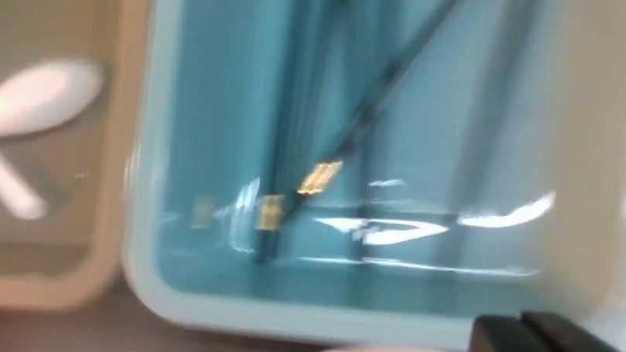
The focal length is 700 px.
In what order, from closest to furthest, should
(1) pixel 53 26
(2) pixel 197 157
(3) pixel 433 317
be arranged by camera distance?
(3) pixel 433 317 → (2) pixel 197 157 → (1) pixel 53 26

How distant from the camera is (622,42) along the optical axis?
0.315 meters

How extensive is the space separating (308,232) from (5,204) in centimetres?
18.7

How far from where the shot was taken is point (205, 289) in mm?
326

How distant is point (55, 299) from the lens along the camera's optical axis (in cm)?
32.5

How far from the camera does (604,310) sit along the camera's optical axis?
379 millimetres

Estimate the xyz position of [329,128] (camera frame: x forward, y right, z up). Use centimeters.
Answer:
(40.3, 0.9, 2.7)

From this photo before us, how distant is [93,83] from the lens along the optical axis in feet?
1.366

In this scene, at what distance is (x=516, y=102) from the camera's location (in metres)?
0.390

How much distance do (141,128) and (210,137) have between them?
0.060 metres

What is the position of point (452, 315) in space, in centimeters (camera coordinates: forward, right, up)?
(31.0, 6.1, -6.1)

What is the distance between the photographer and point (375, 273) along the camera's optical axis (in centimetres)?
39.0

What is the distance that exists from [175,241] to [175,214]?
0.013 metres

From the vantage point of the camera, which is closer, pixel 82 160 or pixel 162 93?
pixel 162 93

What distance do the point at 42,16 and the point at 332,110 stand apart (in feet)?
0.628

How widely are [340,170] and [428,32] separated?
9.2 centimetres

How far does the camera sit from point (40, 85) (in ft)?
1.309

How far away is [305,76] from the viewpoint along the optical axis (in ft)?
1.340

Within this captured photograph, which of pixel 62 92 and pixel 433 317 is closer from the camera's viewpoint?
pixel 433 317

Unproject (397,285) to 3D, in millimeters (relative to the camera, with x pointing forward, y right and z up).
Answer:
(368, 44, -57)

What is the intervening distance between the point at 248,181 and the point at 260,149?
0.066ft

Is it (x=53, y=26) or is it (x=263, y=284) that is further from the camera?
(x=53, y=26)

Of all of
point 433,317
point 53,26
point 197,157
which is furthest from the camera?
point 53,26
